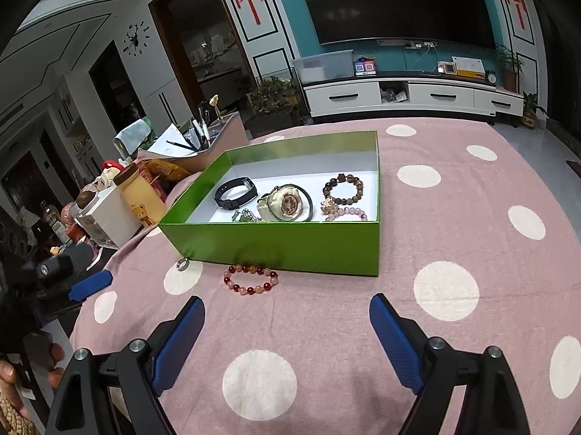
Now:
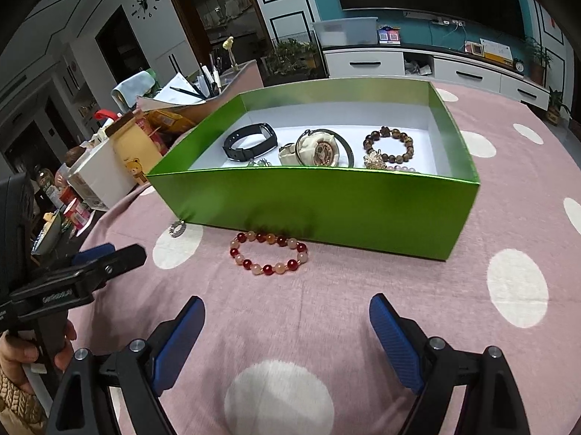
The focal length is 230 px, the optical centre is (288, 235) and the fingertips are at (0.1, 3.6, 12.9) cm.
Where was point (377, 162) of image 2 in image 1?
[330, 206]
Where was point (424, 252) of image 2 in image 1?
[359, 271]
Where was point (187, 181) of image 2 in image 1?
[188, 229]
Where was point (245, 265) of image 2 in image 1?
[235, 288]
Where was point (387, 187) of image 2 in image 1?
[331, 231]
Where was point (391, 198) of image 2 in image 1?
[334, 238]
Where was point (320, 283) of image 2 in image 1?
[285, 298]
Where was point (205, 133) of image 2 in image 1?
[199, 187]
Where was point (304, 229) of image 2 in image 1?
[275, 262]
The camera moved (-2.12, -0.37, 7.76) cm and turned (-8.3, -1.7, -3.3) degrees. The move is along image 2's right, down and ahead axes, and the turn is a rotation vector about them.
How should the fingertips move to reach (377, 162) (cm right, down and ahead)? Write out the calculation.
In image 1: (330, 206)
Lens distortion: too large to triangulate
Depth ≈ 20.7 cm
Right of the camera ≈ 8.8 cm
Down from the camera ≈ -7.2 cm
From the fingertips = (right, down, depth) − fingertips = (8.8, -7.2, 20.7) − (0.1, 3.6, 12.9) = (8.7, -10.8, 7.8) cm
Between the fingers? no
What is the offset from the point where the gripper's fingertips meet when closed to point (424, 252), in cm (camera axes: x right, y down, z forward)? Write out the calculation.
In image 1: (359, 271)
Lens distortion: too large to triangulate
Depth ≈ 14.2 cm
Right of the camera ≈ 9.6 cm
Down from the camera ≈ 1.2 cm
From the fingertips = (right, down, depth) − fingertips = (9.6, 1.2, 14.2) − (0.1, 3.6, 12.9) = (9.5, -2.4, 1.3) cm
Between the fingers? no
